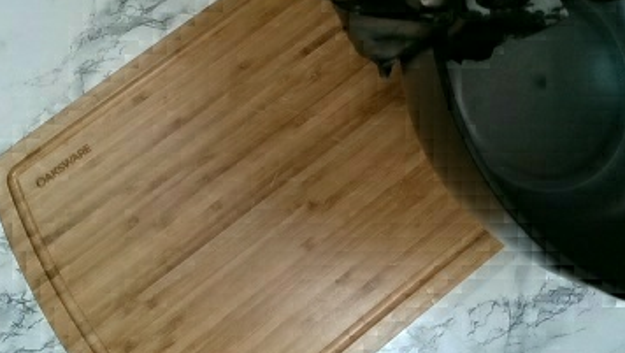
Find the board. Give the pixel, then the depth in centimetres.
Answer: column 218, row 211, 41.4 centimetres
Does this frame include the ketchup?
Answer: no
